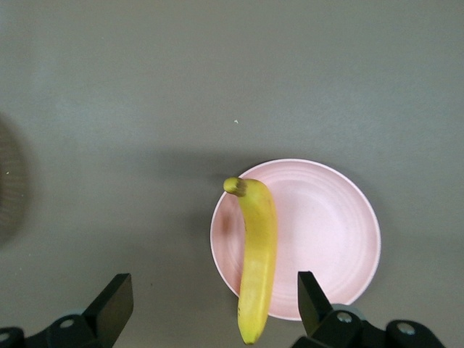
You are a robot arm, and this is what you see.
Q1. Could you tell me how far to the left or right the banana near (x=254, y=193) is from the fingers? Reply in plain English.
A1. For the fingers to line up with the banana near (x=254, y=193), the hand should shift 0.035 m to the right.

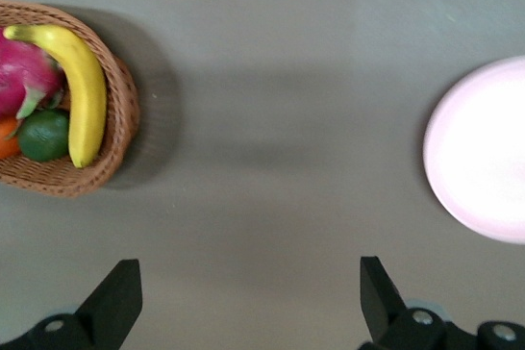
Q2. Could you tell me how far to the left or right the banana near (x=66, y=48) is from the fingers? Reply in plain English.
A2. For the fingers to line up with the banana near (x=66, y=48), the hand should shift 0.231 m to the left.

